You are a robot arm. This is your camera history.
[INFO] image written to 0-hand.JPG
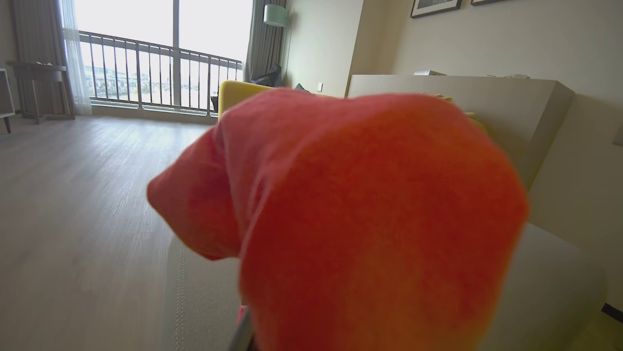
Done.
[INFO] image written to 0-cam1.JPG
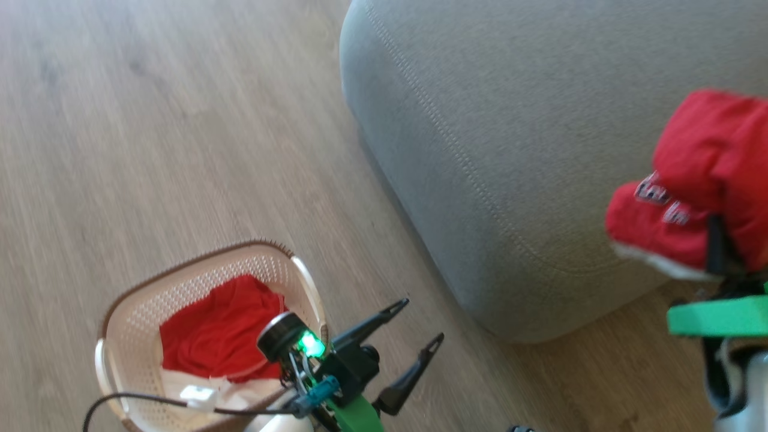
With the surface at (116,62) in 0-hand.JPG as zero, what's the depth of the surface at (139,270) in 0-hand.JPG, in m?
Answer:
Approx. -1.96 metres.
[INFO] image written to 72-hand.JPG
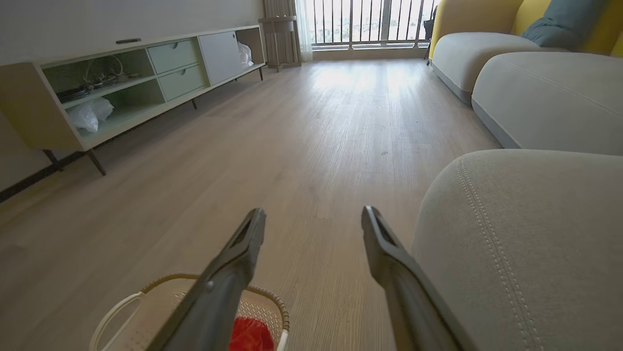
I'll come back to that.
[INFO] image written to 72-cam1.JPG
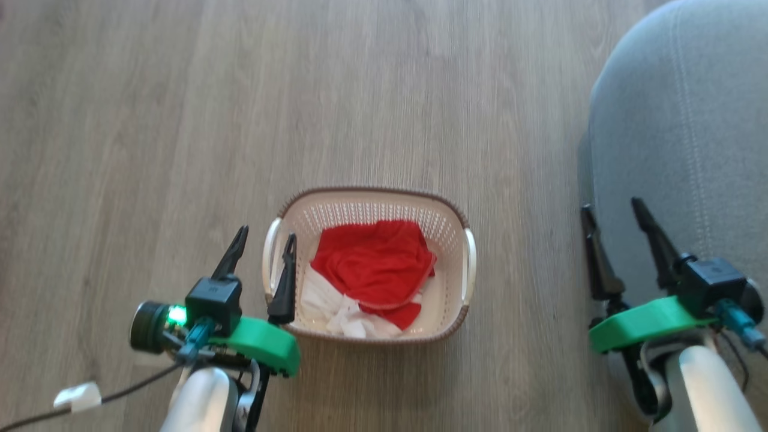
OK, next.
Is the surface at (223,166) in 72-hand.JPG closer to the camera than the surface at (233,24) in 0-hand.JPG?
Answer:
Yep.
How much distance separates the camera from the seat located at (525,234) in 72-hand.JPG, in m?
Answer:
Approx. 0.24 metres.
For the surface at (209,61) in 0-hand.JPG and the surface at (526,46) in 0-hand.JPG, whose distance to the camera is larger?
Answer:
The surface at (209,61) in 0-hand.JPG.
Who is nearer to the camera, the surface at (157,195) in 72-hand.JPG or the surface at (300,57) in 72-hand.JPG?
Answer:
The surface at (157,195) in 72-hand.JPG.
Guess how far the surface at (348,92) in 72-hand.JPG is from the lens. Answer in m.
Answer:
Approx. 1.88 metres.
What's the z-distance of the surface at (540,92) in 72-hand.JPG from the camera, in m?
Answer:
Approx. 0.74 metres.
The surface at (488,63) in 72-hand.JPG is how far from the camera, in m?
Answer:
Approx. 1.12 metres.
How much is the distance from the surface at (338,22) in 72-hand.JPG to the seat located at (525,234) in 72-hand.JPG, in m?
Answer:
Approx. 3.41 metres.
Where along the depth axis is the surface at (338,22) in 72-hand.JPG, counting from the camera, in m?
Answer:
Approx. 3.01 metres.
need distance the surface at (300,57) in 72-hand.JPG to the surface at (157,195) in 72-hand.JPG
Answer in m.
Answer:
Approx. 2.53 metres.
